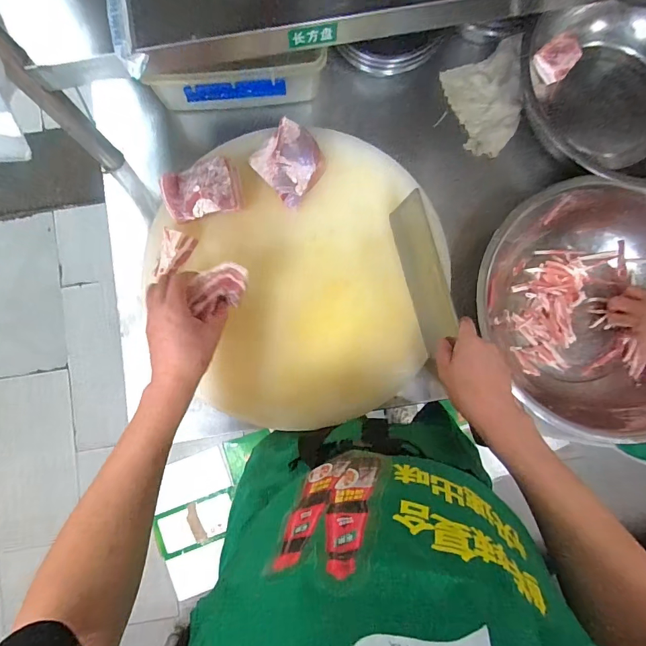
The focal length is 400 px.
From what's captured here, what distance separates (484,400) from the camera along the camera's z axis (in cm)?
44.7

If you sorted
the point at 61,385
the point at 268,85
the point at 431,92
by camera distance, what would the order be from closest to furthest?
the point at 268,85, the point at 431,92, the point at 61,385

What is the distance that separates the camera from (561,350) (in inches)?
26.25

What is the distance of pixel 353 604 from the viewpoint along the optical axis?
0.751 ft

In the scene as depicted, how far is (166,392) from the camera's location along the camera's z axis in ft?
1.468

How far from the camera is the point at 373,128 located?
82.7cm

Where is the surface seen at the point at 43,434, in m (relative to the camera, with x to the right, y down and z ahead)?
(-1.038, 0.413, 1.497)

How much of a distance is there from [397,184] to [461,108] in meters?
0.235

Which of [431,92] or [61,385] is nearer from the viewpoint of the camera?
[431,92]

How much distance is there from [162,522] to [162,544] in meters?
0.071

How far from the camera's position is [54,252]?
152.6cm

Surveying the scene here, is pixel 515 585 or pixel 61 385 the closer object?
pixel 515 585

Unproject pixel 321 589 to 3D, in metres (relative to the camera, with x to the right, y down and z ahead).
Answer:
(-0.001, 0.160, 0.241)

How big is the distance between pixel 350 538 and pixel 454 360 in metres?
0.272

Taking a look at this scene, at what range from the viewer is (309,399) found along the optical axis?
0.603 metres

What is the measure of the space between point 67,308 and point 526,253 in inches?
60.23

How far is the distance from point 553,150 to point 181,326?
648mm

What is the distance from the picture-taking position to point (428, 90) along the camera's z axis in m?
0.742

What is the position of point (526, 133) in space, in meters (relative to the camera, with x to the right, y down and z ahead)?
(0.346, -0.321, 0.684)

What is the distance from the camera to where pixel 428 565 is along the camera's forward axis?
10.39 inches

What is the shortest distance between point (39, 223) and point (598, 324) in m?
1.814

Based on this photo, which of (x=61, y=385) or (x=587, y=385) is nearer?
(x=587, y=385)

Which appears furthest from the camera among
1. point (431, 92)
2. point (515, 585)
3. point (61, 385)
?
point (61, 385)
